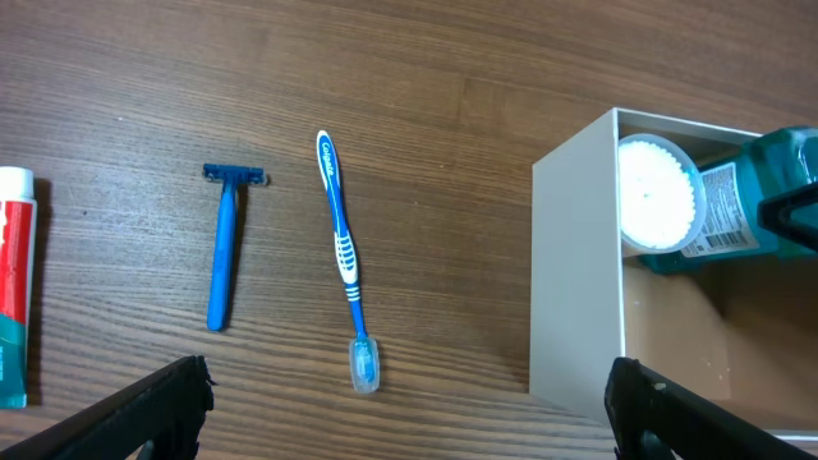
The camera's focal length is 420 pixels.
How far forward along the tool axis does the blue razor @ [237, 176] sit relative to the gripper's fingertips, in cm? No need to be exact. 20 cm.
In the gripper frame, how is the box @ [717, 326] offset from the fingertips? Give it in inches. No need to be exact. Right 10 in; down 6 in; forward 8 in.
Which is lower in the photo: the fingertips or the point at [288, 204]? The fingertips.
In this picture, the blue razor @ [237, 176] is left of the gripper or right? Left.
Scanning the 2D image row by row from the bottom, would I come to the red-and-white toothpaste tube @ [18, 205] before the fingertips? No.
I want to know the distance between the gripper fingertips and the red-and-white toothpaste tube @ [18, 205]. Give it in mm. 288 mm.
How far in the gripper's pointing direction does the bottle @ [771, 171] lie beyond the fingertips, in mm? 165 mm.
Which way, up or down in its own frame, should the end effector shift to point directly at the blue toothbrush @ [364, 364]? Down.
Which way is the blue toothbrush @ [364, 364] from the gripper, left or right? Left.
